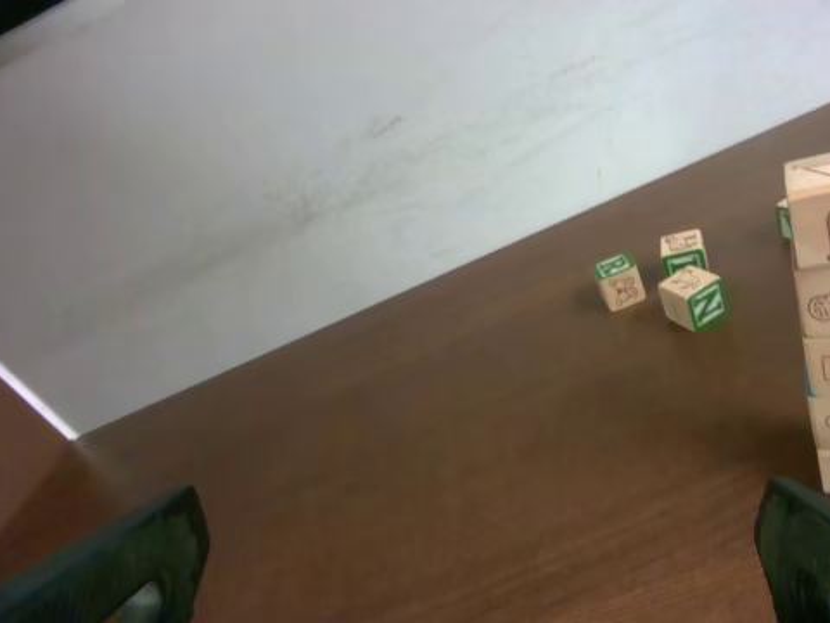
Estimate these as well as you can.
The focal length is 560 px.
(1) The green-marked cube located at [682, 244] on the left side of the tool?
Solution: No
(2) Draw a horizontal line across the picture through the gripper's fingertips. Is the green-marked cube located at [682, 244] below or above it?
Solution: Above
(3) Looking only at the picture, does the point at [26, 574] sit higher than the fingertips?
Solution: No
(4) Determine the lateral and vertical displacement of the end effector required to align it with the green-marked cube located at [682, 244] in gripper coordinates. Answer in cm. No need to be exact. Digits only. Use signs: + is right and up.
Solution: (15, -7)
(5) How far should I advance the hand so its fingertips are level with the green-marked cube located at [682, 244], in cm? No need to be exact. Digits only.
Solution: 33
